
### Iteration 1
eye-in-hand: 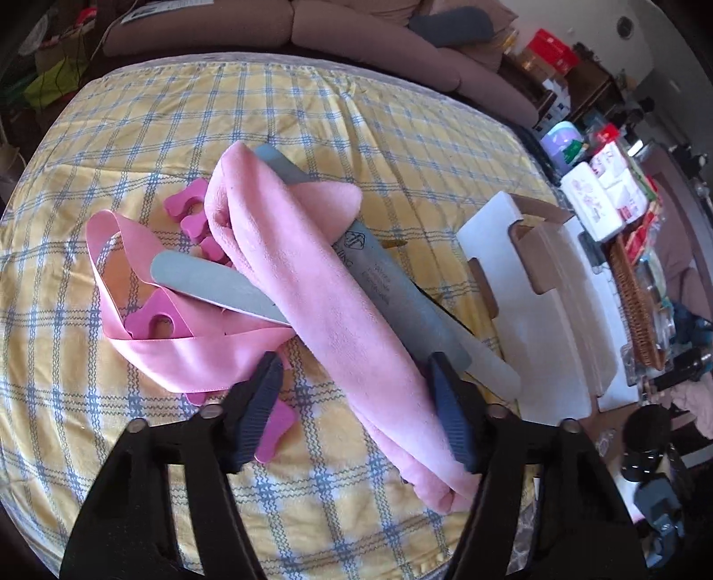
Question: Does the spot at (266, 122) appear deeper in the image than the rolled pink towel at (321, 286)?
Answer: Yes.

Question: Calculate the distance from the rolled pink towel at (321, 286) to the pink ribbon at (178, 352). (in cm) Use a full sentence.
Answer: The straight-line distance between the rolled pink towel at (321, 286) and the pink ribbon at (178, 352) is 7.2 centimetres.


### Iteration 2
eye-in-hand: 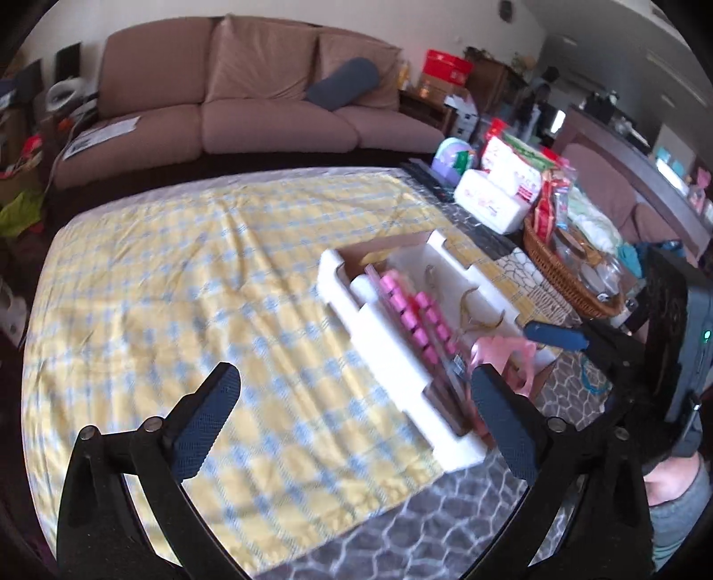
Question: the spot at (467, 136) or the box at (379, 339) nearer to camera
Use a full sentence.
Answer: Of the spot at (467, 136) and the box at (379, 339), nearest the camera position is the box at (379, 339).

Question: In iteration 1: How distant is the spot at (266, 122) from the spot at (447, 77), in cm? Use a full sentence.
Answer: The spot at (447, 77) and the spot at (266, 122) are 91.2 centimetres apart.

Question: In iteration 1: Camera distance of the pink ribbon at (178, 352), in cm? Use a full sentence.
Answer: As far as I can tell, the pink ribbon at (178, 352) is 10.2 centimetres from the camera.

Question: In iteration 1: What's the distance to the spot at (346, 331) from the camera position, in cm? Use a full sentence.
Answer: The camera is separated from the spot at (346, 331) by 10.2 centimetres.

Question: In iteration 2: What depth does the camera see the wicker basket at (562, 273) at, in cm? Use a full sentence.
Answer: The depth of the wicker basket at (562, 273) is 41.6 centimetres.

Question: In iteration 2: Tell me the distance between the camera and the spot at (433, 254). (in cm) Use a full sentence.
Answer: In camera coordinates, the spot at (433, 254) has a depth of 36.5 centimetres.

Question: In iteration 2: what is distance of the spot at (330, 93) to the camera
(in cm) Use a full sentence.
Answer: The spot at (330, 93) appears at a camera distance of 114.3 centimetres.

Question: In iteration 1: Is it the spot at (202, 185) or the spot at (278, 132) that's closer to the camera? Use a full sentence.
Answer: When the spot at (202, 185) and the spot at (278, 132) are compared by distance to the camera, the closer is the spot at (202, 185).

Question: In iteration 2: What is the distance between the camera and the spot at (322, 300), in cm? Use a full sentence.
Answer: Measured from the camera, the spot at (322, 300) is 31.6 centimetres away.

